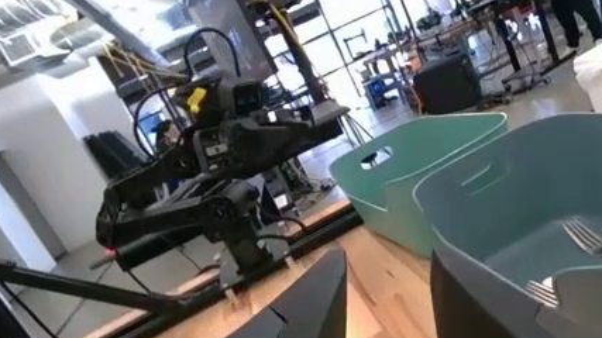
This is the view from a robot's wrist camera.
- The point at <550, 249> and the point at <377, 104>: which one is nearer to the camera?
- the point at <550, 249>
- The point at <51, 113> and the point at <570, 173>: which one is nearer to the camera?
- the point at <570, 173>
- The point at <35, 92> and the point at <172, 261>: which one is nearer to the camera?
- the point at <172, 261>
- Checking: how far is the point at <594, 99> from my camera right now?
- 2.09 m
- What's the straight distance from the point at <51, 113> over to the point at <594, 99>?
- 5.65 m
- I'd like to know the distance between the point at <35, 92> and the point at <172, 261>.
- 5.32 m
